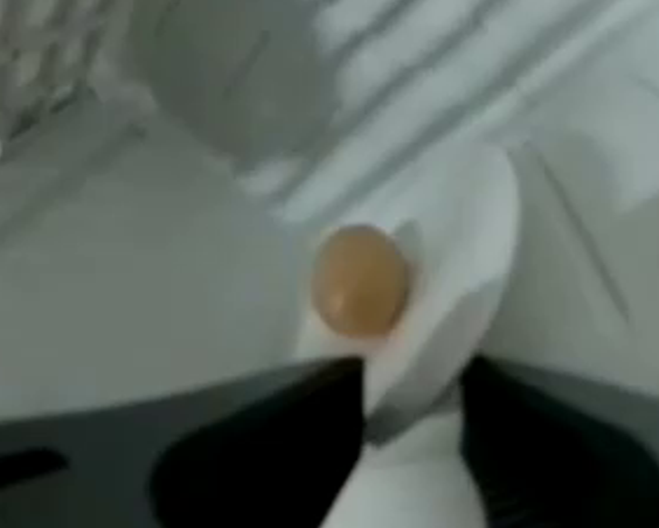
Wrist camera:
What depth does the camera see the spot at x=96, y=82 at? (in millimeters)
The spot at x=96, y=82 has a depth from the camera of 197 mm.
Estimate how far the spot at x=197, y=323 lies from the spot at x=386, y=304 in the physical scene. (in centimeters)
The spot at x=197, y=323 lies at a distance from the spot at x=386, y=304 of about 10.6 cm.
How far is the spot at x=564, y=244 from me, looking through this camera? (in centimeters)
Looking through the camera, the spot at x=564, y=244 is about 10.5 cm away.
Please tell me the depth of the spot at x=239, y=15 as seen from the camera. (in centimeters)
The distance from the camera to the spot at x=239, y=15 is 16.9 cm.
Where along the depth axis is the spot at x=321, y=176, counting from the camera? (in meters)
From the viewpoint of this photo, the spot at x=321, y=176 is 0.232 m away.
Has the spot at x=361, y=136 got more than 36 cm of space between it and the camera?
no
